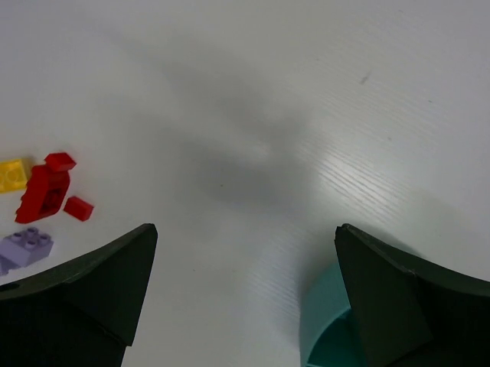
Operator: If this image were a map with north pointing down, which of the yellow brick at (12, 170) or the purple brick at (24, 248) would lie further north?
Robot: The purple brick.
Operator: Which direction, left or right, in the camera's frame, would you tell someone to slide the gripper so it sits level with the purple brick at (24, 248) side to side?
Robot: Left.
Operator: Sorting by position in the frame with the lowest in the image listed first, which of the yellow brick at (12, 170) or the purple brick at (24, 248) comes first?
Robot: The purple brick.
